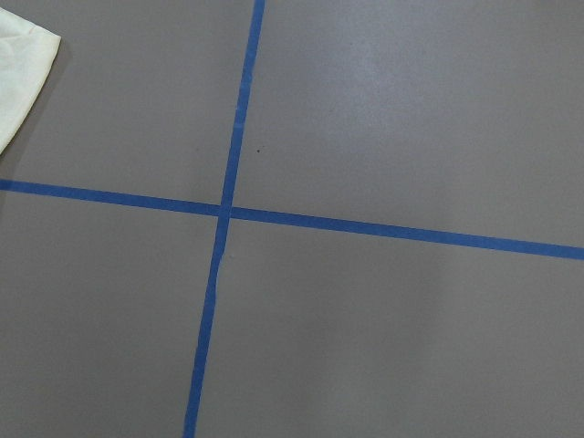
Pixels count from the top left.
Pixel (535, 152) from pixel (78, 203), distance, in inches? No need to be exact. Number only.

16

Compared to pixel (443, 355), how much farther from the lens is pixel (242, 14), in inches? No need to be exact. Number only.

2

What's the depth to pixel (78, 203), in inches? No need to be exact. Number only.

15

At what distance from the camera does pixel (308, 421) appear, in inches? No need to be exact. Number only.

13

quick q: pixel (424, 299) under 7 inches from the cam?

no

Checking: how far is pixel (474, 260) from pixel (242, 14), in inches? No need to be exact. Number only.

12

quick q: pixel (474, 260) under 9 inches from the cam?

no

